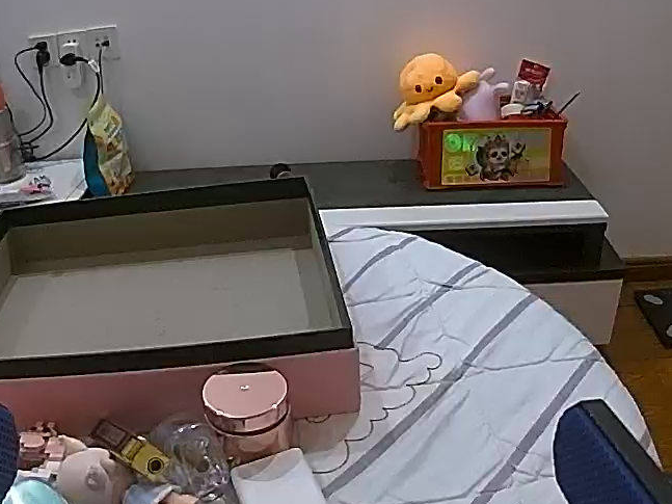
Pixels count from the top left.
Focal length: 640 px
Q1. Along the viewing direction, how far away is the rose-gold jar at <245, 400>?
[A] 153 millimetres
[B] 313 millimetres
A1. B

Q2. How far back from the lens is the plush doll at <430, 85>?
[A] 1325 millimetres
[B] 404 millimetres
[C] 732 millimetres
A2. A

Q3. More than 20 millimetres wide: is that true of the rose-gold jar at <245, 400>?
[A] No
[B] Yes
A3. B

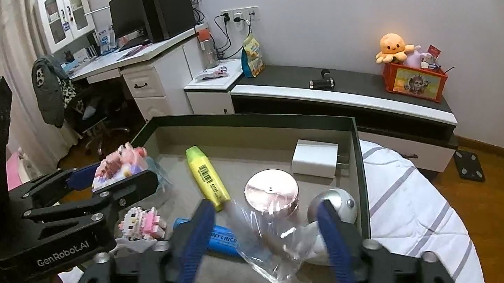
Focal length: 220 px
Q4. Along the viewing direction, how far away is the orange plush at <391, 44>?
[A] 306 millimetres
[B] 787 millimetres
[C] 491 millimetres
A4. B

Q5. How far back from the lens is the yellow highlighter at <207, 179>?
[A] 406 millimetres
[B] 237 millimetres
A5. B

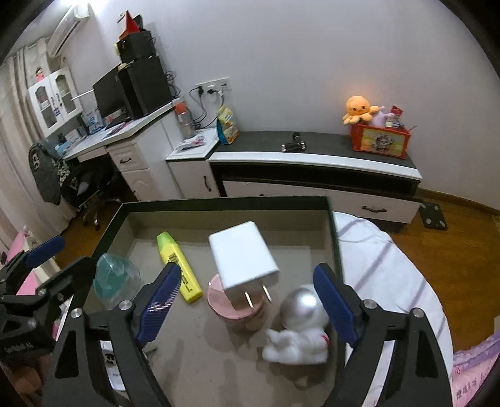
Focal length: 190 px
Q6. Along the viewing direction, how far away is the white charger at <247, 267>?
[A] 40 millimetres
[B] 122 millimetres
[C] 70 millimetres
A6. B

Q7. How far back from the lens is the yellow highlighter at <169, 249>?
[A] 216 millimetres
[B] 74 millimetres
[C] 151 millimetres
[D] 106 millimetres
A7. A

